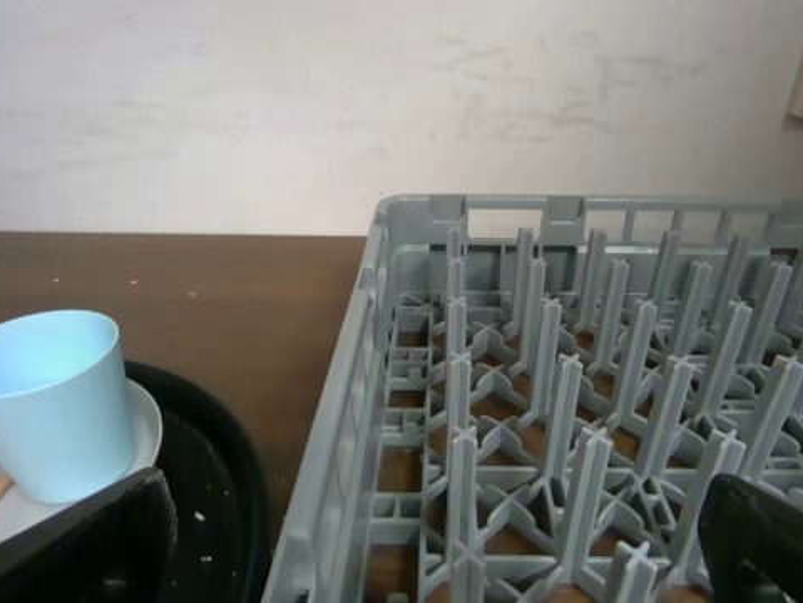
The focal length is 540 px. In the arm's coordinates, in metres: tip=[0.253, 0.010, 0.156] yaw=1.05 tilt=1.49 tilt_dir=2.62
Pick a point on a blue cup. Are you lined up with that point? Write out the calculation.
Blue cup: pixel (34, 394)
Going straight down, the gripper lands: below the picture
Gap right in the picture ~ -0.181 m
Gap up in the picture ~ 0.127 m
Picture right, in the arm's axes = (cos(yaw), sin(yaw)) = (cos(1.05), sin(1.05)) = (0.498, 0.867)
Picture up, in the arm's axes = (-sin(yaw), cos(yaw)) = (-0.867, 0.498)
Move = gap right * picture right + gap up * picture up = -0.181 * (0.498, 0.867) + 0.127 * (-0.867, 0.498) = (-0.200, -0.094) m
Goal = tip + move = (0.253, 0.010) + (-0.200, -0.094) = (0.053, -0.084) m
Length of the move = sqrt((-0.200)**2 + (-0.094)**2) = 0.221 m
Lined up (within 0.02 m)? 0.221 >= 0.02, so no
